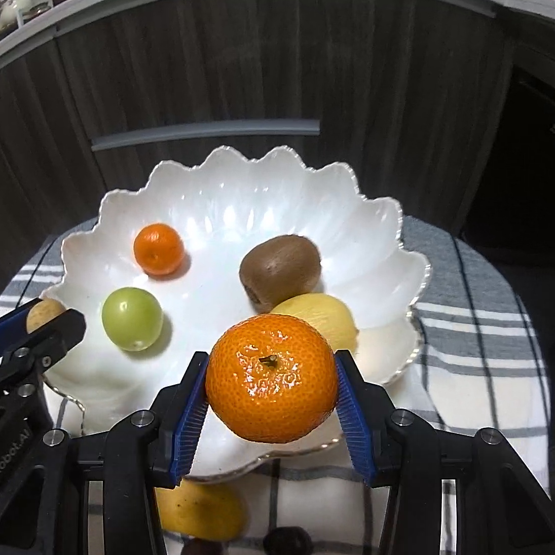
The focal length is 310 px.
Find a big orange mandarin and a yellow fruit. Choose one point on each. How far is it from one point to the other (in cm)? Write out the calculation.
Big orange mandarin: at (270, 386), depth ≈ 9.1 cm
Yellow fruit: at (323, 312), depth ≈ 18.1 cm
Gap in the image plane ≈ 3.3 cm
Depth gap = 18.1 − 9.1 = 9.0 cm
Total distance = √(gap in the image plane² + depth gap²) = √(3.3² + 9.0²) = 9.6 cm
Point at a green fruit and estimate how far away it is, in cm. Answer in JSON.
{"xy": [132, 315], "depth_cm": 20.2}
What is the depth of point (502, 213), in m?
0.525
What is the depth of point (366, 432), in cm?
7.1
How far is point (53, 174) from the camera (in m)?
0.743
